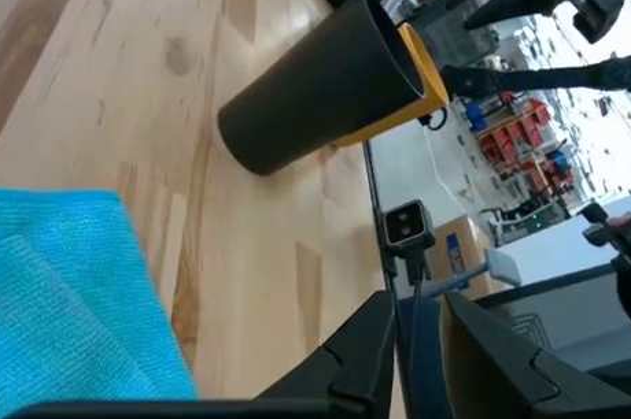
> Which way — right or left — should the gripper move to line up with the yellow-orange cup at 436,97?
Right
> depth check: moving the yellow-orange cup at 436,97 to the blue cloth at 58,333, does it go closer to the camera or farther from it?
Closer
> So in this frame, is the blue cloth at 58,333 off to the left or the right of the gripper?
Left
